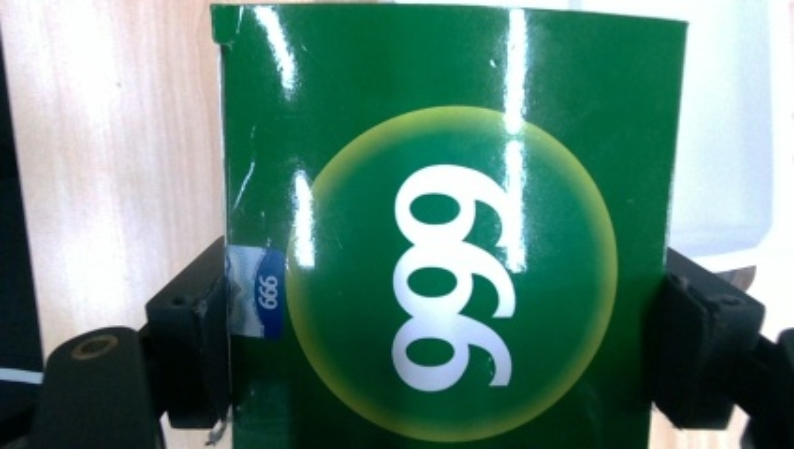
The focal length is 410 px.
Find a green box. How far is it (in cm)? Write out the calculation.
Location: (450, 133)
Opposite edges: (227, 225), (665, 225)
Span in the image = 665 - 227 = 438 px
Real span ~ 7.7 cm
Depth = focal length * real span / span in the image = 410 * 7.7 / 438 = 7.2 cm
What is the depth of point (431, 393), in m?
0.073
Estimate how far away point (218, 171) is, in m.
0.273
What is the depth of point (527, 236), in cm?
7.0
